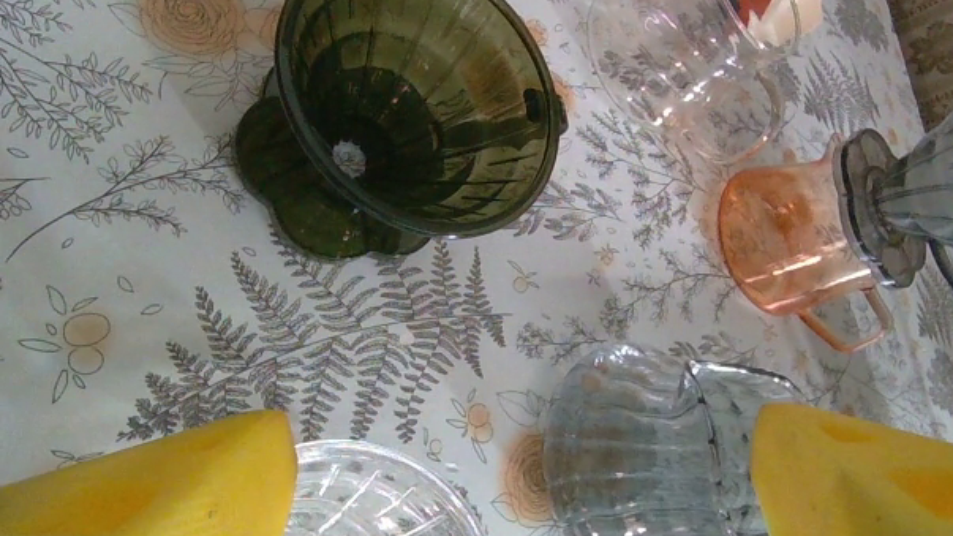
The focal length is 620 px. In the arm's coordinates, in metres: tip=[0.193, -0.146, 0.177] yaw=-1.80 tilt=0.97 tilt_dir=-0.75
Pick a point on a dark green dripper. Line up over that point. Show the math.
Dark green dripper: at (403, 98)
Going straight down, the gripper lands at: (323, 434)
Offset right in the image ≈ 0.039 m
Offset up in the image ≈ 0.135 m
Image right, in the arm's axes = (cos(yaw), sin(yaw)) = (cos(-1.80), sin(-1.80)) = (-0.227, -0.974)
Image up, in the arm's axes = (-sin(yaw), cos(yaw)) = (0.974, -0.227)
Move = offset right · image right + offset up · image up = 0.039 · (-0.227, -0.974) + 0.135 · (0.974, -0.227) = (0.123, -0.069) m
New position = tip + move = (0.193, -0.146) + (0.123, -0.069) = (0.316, -0.215) m
Length of the move = √(0.123² + (-0.069)²) = 0.141 m
Lined up before the move (within 0.02 m)? 0.141 ≥ 0.02, so no
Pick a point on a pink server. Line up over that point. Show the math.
Pink server: at (791, 241)
Going straight down, the gripper lands at: (323, 434)
Offset right in the image ≈ 0.301 m
Offset up in the image ≈ 0.111 m
Image right, in the arm's axes = (cos(yaw), sin(yaw)) = (cos(-1.80), sin(-1.80)) = (-0.227, -0.974)
Image up, in the arm's axes = (-sin(yaw), cos(yaw)) = (0.974, -0.227)
Move = offset right · image right + offset up · image up = 0.301 · (-0.227, -0.974) + 0.111 · (0.974, -0.227) = (0.040, -0.318) m
New position = tip + move = (0.193, -0.146) + (0.040, -0.318) = (0.233, -0.464) m
Length of the move = √(0.040² + (-0.318)²) = 0.321 m
Lined up before the move (within 0.02 m)? 0.321 ≥ 0.02, so no
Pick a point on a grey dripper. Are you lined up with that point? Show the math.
Grey dripper: at (941, 190)
Going straight down, the gripper lands at: (323, 434)
Offset right in the image ≈ 0.288 m
Offset up in the image ≈ 0.113 m
Image right, in the arm's axes = (cos(yaw), sin(yaw)) = (cos(-1.80), sin(-1.80)) = (-0.227, -0.974)
Image up, in the arm's axes = (-sin(yaw), cos(yaw)) = (0.974, -0.227)
Move = offset right · image right + offset up · image up = 0.288 · (-0.227, -0.974) + 0.113 · (0.974, -0.227) = (0.045, -0.306) m
New position = tip + move = (0.193, -0.146) + (0.045, -0.306) = (0.238, -0.452) m
Length of the move = √(0.045² + (-0.306)²) = 0.309 m
Lined up (within 0.02 m)? 0.309 ≥ 0.02, so no
